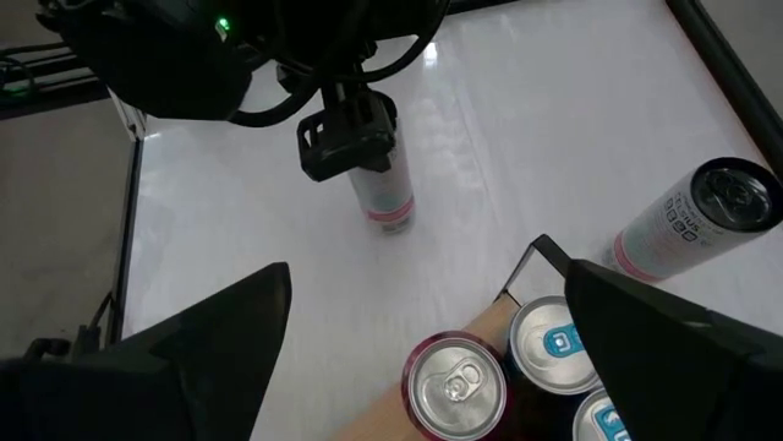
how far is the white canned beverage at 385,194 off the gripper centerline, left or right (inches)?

left 0.6

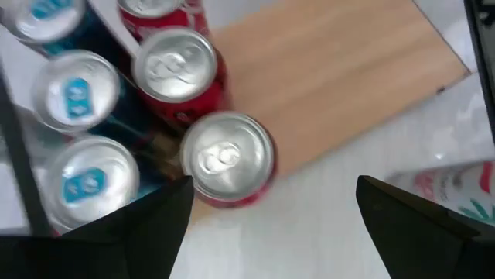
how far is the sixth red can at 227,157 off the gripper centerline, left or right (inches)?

left 0.9

